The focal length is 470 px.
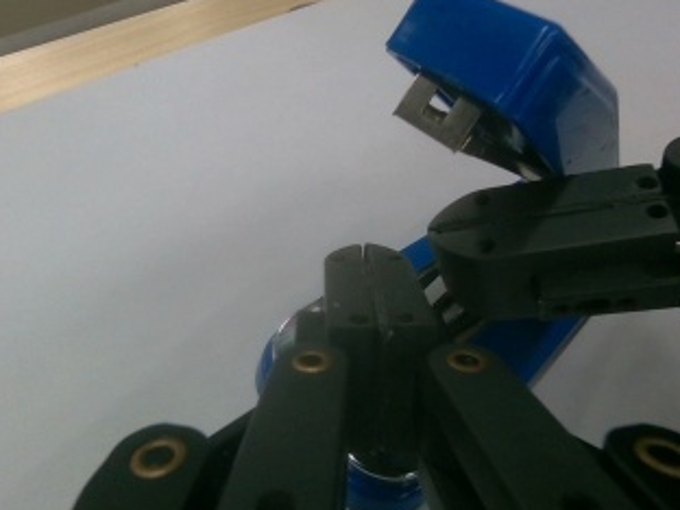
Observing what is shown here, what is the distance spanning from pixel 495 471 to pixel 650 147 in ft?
0.77

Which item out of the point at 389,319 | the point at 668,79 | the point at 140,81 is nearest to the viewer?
the point at 389,319

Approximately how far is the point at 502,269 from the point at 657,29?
0.31 m

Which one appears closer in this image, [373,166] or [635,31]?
[373,166]

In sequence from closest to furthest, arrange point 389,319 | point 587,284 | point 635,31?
point 389,319 → point 587,284 → point 635,31

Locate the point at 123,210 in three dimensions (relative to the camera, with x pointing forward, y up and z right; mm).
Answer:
(175, 17, -82)

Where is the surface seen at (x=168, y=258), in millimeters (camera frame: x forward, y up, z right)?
(162, -1, -60)

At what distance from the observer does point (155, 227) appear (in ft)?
0.56

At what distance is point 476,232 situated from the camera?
0.300 feet

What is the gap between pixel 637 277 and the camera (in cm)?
8.3

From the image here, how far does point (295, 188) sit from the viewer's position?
0.19 meters

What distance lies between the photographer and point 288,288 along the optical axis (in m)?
0.16

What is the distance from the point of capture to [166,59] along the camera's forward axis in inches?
9.66

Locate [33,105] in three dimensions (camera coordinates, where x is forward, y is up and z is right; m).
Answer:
(0.213, 0.070, -0.143)

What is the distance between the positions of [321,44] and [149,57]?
11.1 centimetres

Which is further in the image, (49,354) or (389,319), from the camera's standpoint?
(49,354)

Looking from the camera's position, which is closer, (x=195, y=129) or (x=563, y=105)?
(x=563, y=105)

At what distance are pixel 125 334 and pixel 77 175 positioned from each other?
8.2 centimetres

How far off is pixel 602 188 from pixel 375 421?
0.06m

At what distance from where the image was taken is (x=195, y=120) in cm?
21.3

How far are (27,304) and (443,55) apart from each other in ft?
0.47

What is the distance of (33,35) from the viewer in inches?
45.18

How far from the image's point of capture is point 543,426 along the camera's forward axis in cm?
4.6
